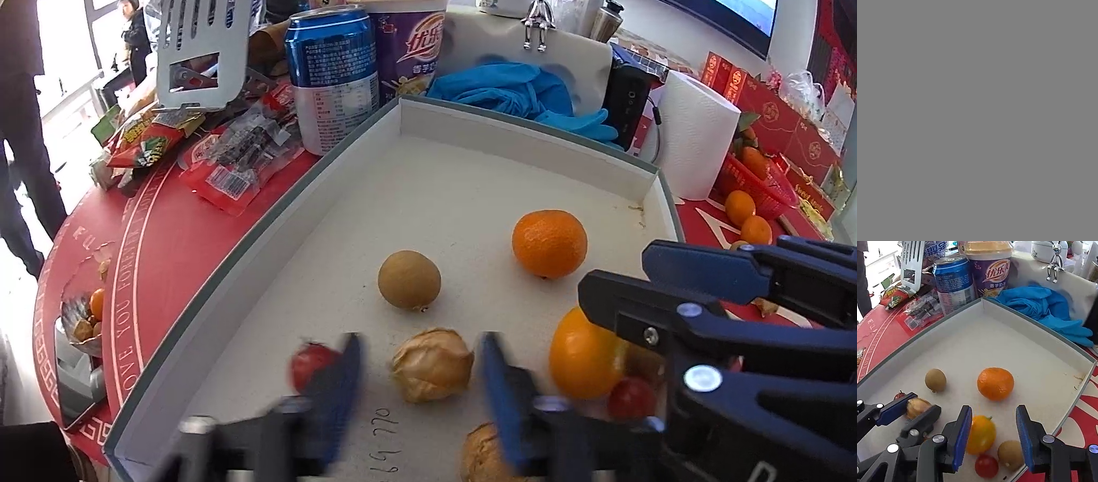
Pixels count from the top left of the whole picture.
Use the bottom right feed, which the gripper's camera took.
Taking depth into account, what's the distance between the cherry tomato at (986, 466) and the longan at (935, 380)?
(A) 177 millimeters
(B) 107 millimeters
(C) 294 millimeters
B
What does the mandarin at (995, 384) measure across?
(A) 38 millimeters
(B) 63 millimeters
A
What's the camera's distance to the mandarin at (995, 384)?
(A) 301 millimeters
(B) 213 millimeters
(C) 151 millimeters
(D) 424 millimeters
C
